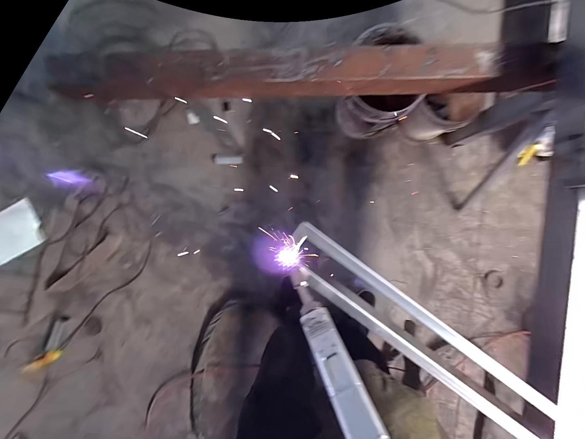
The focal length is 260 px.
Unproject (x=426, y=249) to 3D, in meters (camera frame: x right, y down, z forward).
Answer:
(0.635, 0.143, 1.209)

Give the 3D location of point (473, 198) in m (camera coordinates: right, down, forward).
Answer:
(0.850, -0.098, 1.197)

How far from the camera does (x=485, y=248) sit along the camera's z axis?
121.3cm

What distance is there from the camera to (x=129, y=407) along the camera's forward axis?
1.250 m

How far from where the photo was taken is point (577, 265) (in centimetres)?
50.2

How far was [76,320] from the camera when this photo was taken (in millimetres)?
1241

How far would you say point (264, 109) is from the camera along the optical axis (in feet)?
3.876

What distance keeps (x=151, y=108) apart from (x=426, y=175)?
1350 millimetres

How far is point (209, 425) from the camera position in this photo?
1.275 meters

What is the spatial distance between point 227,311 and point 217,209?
19.85 inches

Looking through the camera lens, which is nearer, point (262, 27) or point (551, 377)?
point (551, 377)

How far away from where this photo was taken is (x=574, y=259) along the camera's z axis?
0.504 meters

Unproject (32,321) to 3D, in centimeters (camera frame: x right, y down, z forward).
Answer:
(-122.6, 48.2, 120.2)

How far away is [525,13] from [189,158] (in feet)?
5.380

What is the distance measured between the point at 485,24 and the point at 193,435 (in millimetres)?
2416

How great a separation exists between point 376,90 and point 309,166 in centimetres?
56.9

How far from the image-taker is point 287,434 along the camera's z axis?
567 mm

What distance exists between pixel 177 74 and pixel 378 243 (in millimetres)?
1044

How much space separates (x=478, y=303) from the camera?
4.003 feet

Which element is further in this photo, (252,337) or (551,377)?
(252,337)
